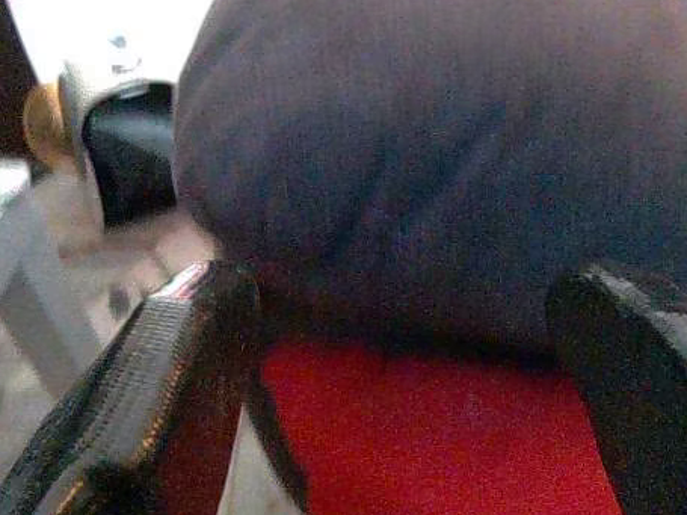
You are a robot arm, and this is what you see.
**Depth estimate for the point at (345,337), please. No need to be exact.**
248 mm

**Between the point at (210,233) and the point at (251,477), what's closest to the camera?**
the point at (210,233)

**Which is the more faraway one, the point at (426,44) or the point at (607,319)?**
the point at (426,44)

